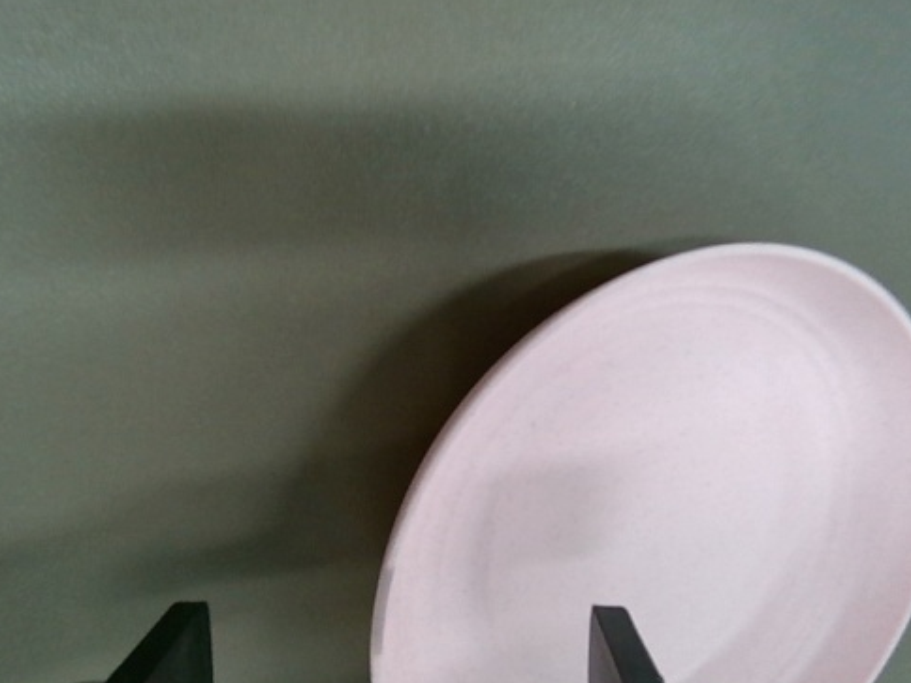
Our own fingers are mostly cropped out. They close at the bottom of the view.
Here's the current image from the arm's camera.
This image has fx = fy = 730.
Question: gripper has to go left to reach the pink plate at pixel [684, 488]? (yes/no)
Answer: no

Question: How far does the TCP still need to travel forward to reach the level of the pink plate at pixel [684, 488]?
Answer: About 7.0cm, forward only.

